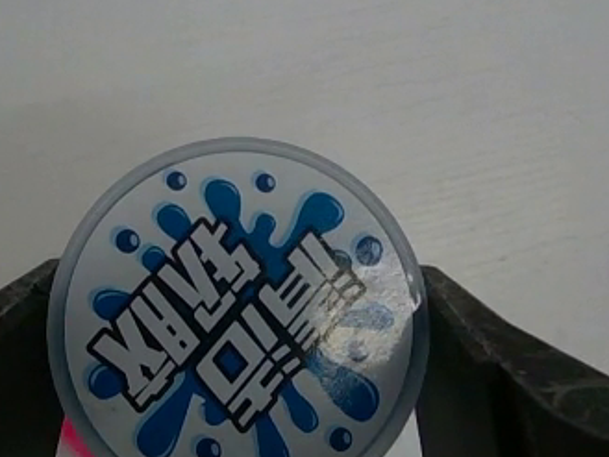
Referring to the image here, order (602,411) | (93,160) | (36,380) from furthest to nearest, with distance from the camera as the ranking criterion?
(93,160)
(36,380)
(602,411)

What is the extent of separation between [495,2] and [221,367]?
0.181 metres

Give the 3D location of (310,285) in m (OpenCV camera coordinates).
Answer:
(0.001, 0.009, 0.121)

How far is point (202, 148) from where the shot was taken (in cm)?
12.3

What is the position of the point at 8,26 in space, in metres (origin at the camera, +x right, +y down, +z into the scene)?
(-0.096, -0.065, 0.227)

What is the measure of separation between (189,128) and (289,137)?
32 millimetres

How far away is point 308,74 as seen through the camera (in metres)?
0.237

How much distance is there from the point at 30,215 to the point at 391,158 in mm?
115

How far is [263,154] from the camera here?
0.406 ft

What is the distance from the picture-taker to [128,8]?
23.2 cm

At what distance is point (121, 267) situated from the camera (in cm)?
11.9

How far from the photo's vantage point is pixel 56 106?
0.226m

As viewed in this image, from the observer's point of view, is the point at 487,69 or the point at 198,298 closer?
the point at 198,298

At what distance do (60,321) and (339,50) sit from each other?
15.0 centimetres

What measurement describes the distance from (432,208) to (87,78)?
0.118 meters

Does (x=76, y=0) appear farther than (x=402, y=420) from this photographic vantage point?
Yes

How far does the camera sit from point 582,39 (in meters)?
0.249

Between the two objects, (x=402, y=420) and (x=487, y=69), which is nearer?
(x=402, y=420)

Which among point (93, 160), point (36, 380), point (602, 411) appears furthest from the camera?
point (93, 160)

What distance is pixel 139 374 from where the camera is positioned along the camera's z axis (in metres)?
0.117

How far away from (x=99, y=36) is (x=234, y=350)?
14.9cm

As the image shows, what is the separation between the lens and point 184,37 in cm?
23.3

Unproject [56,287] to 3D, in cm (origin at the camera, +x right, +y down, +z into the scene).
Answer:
(-4.2, 1.0, 12.0)
